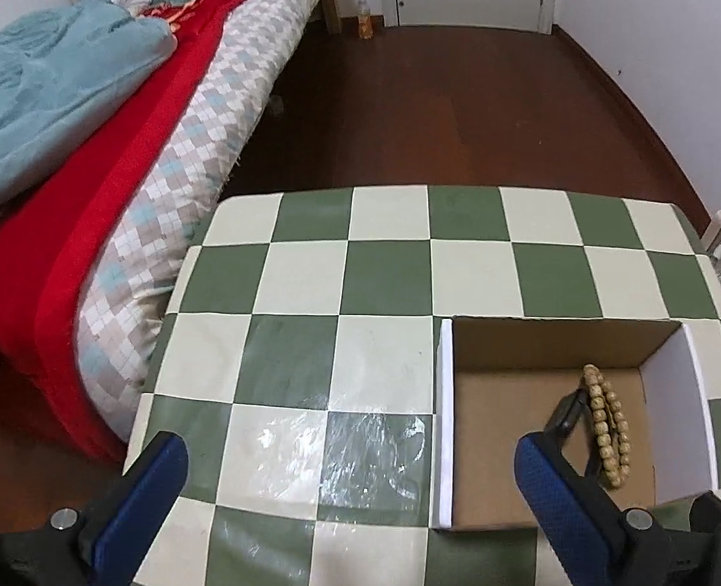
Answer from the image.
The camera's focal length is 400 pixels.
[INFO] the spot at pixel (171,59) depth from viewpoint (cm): 62.6
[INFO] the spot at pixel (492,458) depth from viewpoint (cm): 24.6
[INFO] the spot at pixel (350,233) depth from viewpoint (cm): 37.3
